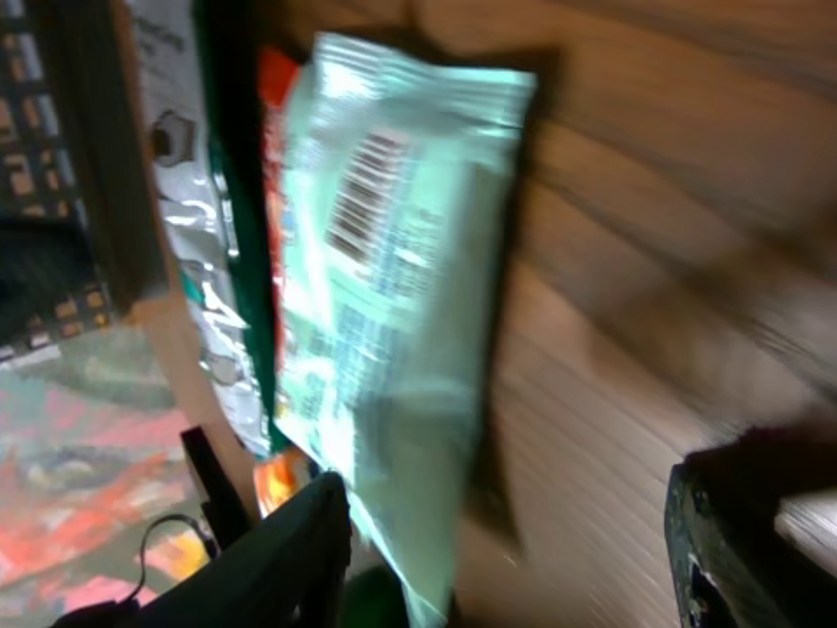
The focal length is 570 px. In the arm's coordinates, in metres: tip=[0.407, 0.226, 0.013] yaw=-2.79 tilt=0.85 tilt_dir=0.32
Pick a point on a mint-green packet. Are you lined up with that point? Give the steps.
Mint-green packet: pixel (405, 124)
Spot straight below the gripper: (596, 457)
Error right in the image ≈ -0.036 m
Error up in the image ≈ 0.060 m
Image right, in the arm's axes = (cos(yaw), sin(yaw)) = (cos(-2.79), sin(-2.79)) = (-0.939, -0.344)
Image up, in the arm's axes = (-sin(yaw), cos(yaw)) = (0.344, -0.939)
Move = error right × image right + error up × image up = -0.036 × (-0.939, -0.344) + 0.060 × (0.344, -0.939) = (0.054, -0.044) m
New position = tip + move = (0.407, 0.226) + (0.054, -0.044) = (0.461, 0.182) m
Length of the move = √(0.054² + (-0.044)²) = 0.070 m
Lined up (within 0.02 m)? 0.070 ≥ 0.02, so no
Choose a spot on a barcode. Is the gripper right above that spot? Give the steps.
Barcode: pixel (370, 182)
Spot straight below the gripper: (596, 457)
Error right in the image ≈ -0.039 m
Error up in the image ≈ 0.050 m
Image right, in the arm's axes = (cos(yaw), sin(yaw)) = (cos(-2.79), sin(-2.79)) = (-0.939, -0.344)
Image up, in the arm's axes = (-sin(yaw), cos(yaw)) = (0.344, -0.939)
Move = error right × image right + error up × image up = -0.039 × (-0.939, -0.344) + 0.050 × (0.344, -0.939) = (0.054, -0.034) m
New position = tip + move = (0.407, 0.226) + (0.054, -0.034) = (0.461, 0.192) m
Length of the move = √(0.054² + (-0.034)²) = 0.064 m
Lined up (within 0.02 m)? 0.064 ≥ 0.02, so no
